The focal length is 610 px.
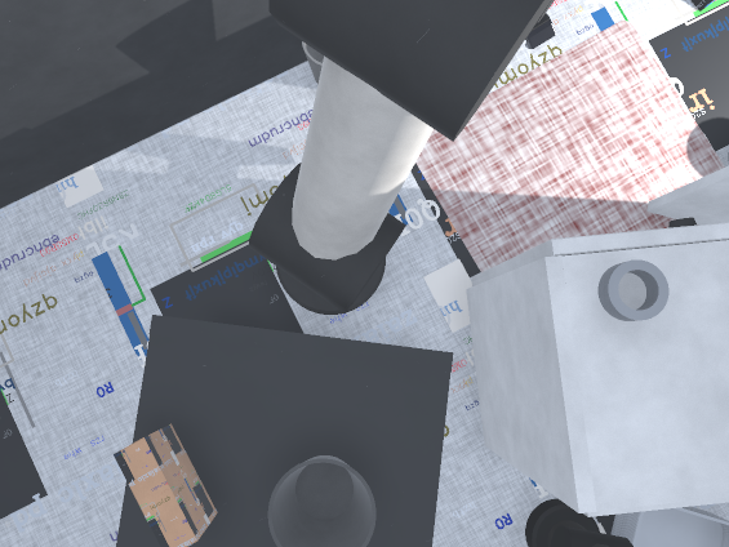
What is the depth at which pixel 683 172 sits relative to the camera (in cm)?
84.0

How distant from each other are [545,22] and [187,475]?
1.740 feet

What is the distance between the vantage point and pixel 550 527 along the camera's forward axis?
747mm

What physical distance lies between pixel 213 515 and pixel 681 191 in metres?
0.643

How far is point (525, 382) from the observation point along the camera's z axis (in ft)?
1.923

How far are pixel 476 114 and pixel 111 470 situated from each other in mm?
674

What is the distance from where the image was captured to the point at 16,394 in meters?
0.771

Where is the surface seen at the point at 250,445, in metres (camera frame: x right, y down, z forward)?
(-0.100, 0.152, 0.531)

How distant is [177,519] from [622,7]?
857mm

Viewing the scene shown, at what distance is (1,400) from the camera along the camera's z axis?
76.9cm

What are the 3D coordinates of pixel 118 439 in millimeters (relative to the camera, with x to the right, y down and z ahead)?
(-317, 213, 770)

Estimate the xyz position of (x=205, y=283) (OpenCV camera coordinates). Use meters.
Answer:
(-0.210, 0.013, 0.797)

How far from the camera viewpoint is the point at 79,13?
27.17 inches

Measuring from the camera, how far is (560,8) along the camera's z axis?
0.860 meters

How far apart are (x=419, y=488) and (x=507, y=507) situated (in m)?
0.303

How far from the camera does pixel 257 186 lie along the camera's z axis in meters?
0.814

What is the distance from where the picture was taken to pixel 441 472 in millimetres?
782
